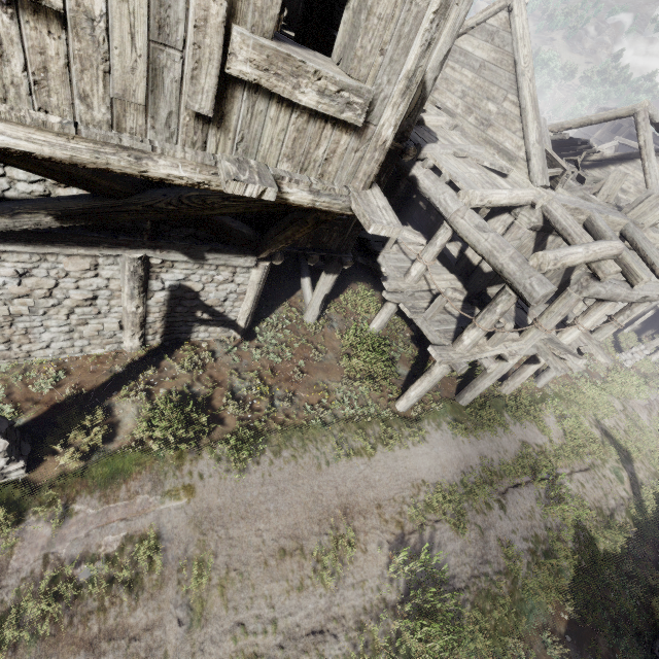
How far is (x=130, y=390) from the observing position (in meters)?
7.11

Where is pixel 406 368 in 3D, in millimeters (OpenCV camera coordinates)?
(2475, 1246, 10633)

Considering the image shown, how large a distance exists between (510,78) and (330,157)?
352 inches

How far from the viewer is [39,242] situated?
200 inches

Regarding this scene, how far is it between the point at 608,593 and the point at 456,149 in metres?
12.2

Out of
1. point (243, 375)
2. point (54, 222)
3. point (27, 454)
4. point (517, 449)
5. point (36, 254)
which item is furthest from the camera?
point (517, 449)

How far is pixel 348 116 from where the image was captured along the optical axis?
321 centimetres

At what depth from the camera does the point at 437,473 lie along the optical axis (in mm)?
8320

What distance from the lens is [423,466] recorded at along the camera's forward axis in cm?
827

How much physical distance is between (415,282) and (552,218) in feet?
12.0

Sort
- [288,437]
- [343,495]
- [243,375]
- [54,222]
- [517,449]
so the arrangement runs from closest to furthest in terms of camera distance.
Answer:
[54,222], [343,495], [288,437], [243,375], [517,449]

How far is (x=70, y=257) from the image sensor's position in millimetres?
5508

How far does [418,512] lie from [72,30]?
29.3 ft

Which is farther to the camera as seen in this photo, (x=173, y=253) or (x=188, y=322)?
(x=188, y=322)

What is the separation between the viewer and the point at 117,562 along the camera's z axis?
5219 millimetres

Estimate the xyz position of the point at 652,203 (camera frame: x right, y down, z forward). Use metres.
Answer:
(10.88, -4.25, 11.11)

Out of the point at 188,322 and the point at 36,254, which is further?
the point at 188,322

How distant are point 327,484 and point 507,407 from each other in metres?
7.13

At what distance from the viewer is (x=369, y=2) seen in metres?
2.67

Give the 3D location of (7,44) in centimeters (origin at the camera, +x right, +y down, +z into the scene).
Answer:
(-207, -183, 212)

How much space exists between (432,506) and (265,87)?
8472mm

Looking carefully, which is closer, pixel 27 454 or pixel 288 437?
pixel 27 454

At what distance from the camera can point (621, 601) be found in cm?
822
